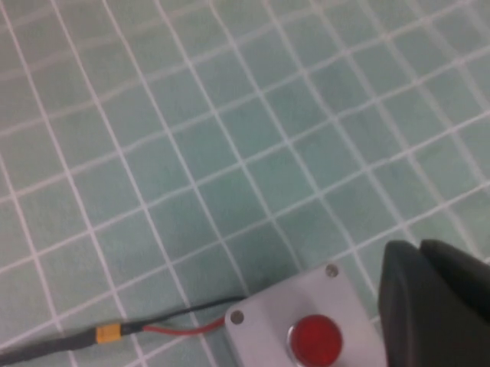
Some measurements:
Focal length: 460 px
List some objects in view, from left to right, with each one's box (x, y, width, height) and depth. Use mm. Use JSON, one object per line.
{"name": "black cable", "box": [0, 297, 244, 69], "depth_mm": 301}
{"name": "white box with red button", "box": [225, 264, 162, 103], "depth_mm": 230}

